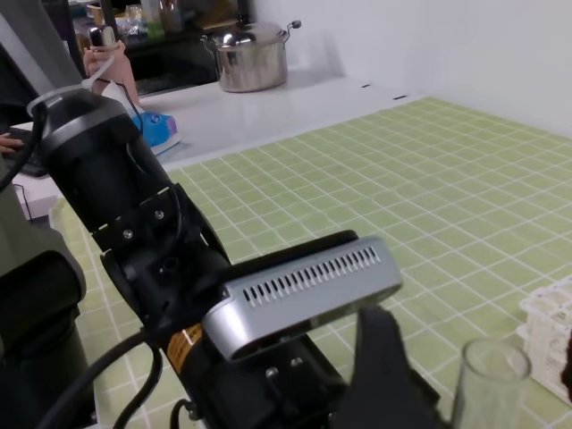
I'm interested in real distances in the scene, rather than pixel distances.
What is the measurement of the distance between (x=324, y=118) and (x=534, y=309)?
0.816 metres

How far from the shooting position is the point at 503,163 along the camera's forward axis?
85.1 cm

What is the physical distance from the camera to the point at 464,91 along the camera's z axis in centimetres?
110.7

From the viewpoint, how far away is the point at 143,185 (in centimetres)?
33.0

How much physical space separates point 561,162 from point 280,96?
0.731 metres

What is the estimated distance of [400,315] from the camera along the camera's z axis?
1.812 feet

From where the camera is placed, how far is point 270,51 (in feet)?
4.739

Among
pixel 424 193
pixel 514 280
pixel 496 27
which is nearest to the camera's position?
pixel 514 280

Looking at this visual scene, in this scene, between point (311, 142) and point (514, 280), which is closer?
point (514, 280)

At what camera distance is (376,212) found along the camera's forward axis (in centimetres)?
75.2

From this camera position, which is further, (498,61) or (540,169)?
(498,61)

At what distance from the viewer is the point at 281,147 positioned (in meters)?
1.023

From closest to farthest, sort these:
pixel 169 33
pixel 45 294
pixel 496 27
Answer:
pixel 45 294, pixel 496 27, pixel 169 33

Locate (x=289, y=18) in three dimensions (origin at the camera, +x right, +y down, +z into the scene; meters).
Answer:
(0.038, -0.651, 1.683)

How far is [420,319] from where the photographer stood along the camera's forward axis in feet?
1.783

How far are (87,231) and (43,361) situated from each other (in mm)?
362

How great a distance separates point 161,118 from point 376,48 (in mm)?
568

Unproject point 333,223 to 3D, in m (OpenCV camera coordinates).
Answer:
(0.077, -0.008, 0.736)

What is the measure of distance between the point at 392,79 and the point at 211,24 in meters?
0.909

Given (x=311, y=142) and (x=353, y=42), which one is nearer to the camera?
(x=311, y=142)

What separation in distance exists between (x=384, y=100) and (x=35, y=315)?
100.4cm

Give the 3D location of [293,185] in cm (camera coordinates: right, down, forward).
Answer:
(2.7, -7.0, 86.1)

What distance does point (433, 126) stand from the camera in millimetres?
1030
